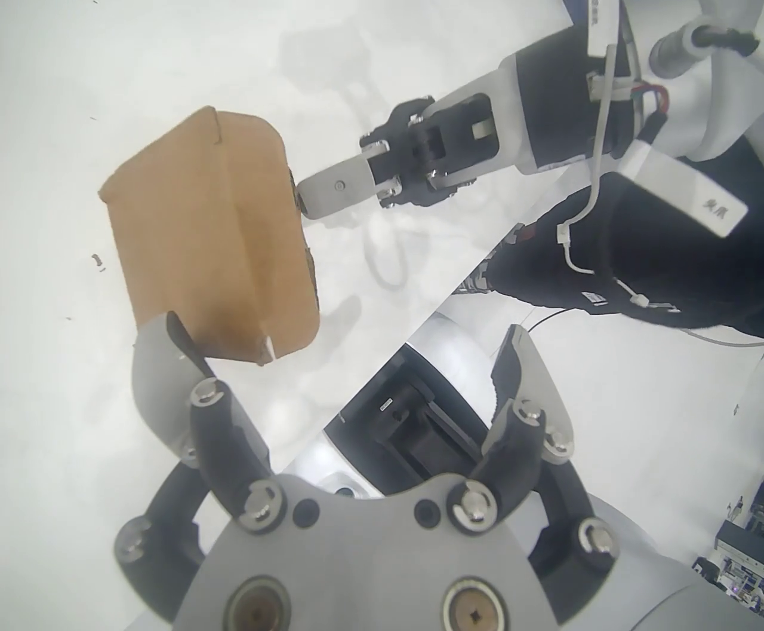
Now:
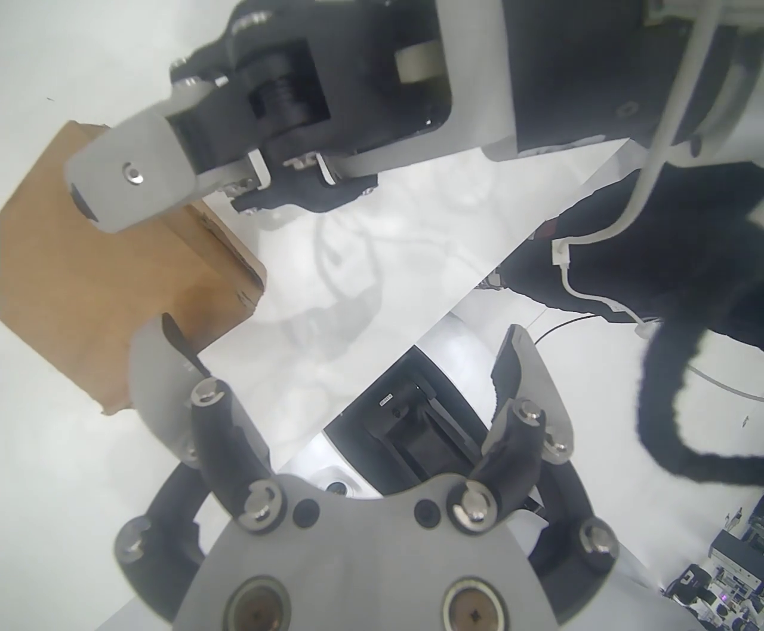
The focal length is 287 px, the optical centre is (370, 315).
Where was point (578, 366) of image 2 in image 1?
[569, 364]
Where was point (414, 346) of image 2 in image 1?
[407, 345]
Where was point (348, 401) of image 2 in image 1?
[358, 387]
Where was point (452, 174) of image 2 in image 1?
hidden
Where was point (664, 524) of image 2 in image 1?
[668, 517]
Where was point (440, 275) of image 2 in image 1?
[434, 269]
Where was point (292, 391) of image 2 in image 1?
[307, 379]
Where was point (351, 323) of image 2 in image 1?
[358, 314]
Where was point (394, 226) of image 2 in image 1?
[391, 227]
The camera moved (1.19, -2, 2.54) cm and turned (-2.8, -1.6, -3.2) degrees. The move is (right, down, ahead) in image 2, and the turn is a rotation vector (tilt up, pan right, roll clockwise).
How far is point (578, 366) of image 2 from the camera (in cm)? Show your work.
Match in image 1: (569, 364)
Lens distortion: small
With the camera's turn undone = (569, 364) rotated by (2.8, 1.6, 3.2) degrees = (577, 362)
Disparity in y = 362 - 366 = -4 px, too small to triangulate
Estimated depth ≈ 147.1 cm
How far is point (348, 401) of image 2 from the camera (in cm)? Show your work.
Match in image 1: (358, 387)
Lens distortion: small
With the camera's turn undone = (358, 387) rotated by (2.8, 1.6, 3.2) degrees = (363, 372)
Disparity in y = 372 - 401 = -29 px
Pixels from centre = 372 - 315 = 57 px
Depth = (focal length · move down - pixels from centre · move ahead) / disparity = (287 · (-2) - 57 · 2.54) / (-29) = (-574 - 144.78) / (-29) = -718.78 / (-29) = 24.8 cm
